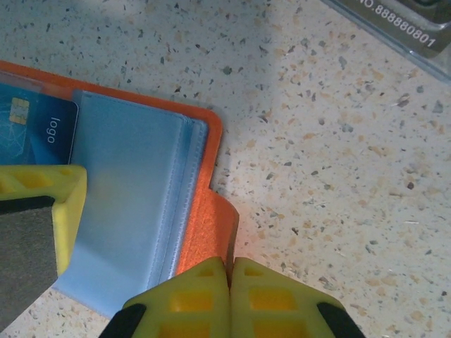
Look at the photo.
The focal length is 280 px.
vertical error from the tool axis to the blue credit card seen at 38,122, wrist view: up 3.8 cm
the blue credit card seen at 38,122 lateral side vs the fingertips: left
remaining fingertip advance to the blue credit card seen at 38,122: 4.9 cm
